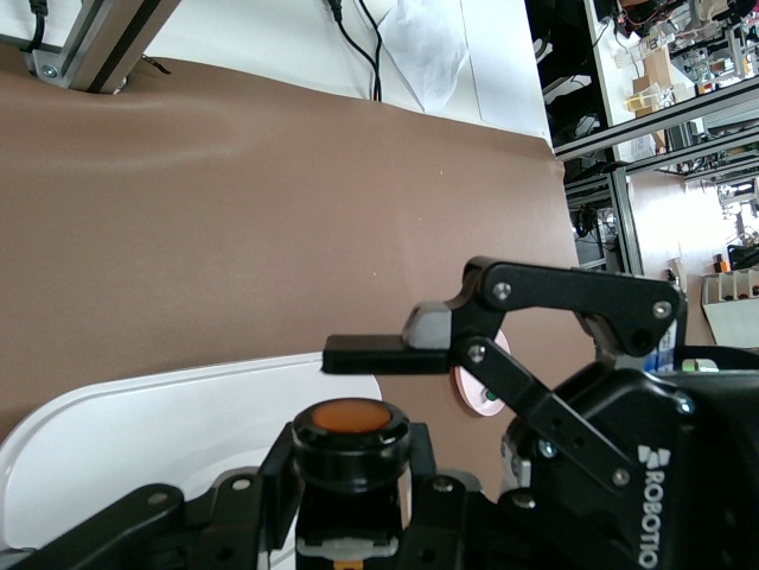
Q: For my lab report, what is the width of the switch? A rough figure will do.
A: approximately 0.03 m
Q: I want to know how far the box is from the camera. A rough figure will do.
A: approximately 0.34 m
